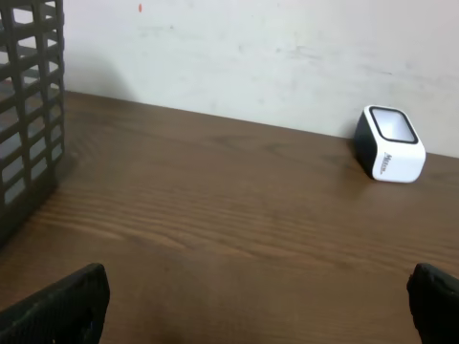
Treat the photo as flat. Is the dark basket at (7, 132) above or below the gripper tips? In the photo, the dark basket at (7, 132) is above the gripper tips.
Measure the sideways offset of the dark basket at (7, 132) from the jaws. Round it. Probably 19 centimeters to the left.
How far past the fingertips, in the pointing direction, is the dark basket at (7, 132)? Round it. Roughly 15 centimeters ahead of the tips.
